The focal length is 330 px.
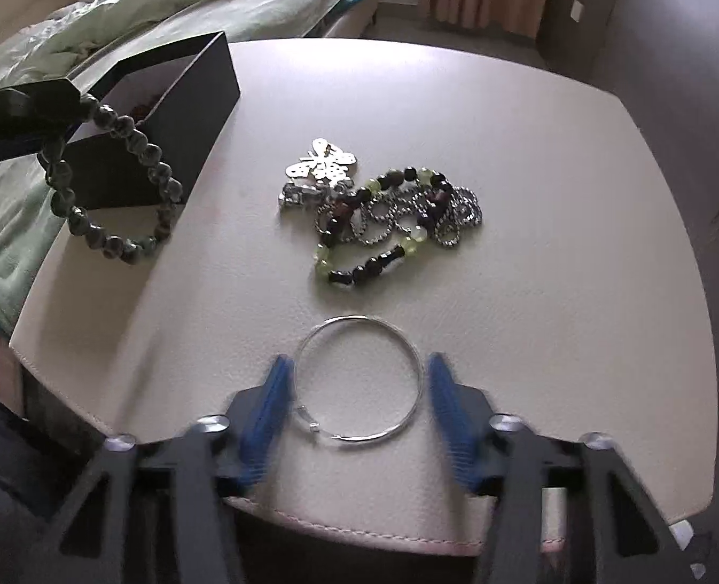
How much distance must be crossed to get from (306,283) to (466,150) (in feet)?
0.409

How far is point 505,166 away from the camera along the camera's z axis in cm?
17.2

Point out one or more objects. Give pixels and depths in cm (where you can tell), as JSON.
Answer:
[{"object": "cream table", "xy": [544, 96], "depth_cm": 21.0}, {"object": "dark beaded bracelet", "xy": [110, 188]}, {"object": "black box", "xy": [197, 80], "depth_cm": 14.9}, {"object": "thin silver hoop", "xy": [357, 379]}]

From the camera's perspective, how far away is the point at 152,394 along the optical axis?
4.64 inches

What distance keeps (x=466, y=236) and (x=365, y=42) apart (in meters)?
0.240

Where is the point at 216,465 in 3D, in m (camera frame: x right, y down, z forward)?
(-0.033, 0.041, 0.064)

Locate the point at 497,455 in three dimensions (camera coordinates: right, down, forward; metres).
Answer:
(0.033, 0.040, 0.067)

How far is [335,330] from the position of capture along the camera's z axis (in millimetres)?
132

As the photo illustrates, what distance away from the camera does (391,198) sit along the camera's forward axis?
161 millimetres

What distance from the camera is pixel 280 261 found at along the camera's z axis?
0.483 feet

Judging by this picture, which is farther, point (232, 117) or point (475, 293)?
point (232, 117)

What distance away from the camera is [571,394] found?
0.114 m

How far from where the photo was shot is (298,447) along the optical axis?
11.0cm

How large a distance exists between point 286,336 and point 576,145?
0.230m

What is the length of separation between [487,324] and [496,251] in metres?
0.038

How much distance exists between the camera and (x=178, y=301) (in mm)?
139

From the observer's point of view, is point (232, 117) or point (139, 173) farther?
point (232, 117)

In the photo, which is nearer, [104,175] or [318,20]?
[104,175]
